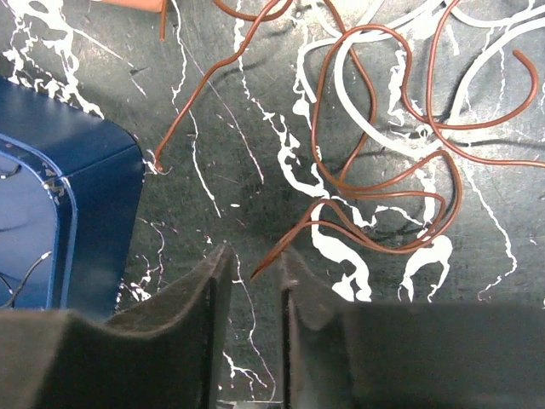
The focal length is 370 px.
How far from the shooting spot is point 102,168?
15.3cm

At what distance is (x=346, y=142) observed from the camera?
6.42 inches

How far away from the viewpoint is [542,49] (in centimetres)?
13.7

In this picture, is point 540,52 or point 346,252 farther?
point 346,252

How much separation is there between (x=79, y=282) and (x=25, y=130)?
6.8 centimetres

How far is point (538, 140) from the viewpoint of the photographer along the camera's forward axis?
0.149m

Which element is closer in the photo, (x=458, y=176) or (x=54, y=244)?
(x=54, y=244)

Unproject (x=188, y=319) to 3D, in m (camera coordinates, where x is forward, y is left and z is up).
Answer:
(0.075, 0.017, -0.023)

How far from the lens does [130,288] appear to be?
217mm

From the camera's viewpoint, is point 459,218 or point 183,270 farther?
point 183,270

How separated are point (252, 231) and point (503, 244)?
0.117m

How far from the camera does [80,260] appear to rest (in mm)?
156

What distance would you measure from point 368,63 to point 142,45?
9.8cm

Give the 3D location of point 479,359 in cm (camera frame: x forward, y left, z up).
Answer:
(3.1, -1.7, -1.3)

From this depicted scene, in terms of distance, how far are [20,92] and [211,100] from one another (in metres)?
0.092

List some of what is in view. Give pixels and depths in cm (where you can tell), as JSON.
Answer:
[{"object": "brown cable", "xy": [284, 243]}, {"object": "tray", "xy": [93, 162], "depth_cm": 14.8}]

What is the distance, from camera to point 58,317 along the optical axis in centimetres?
3.5

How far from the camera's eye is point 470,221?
0.166 metres
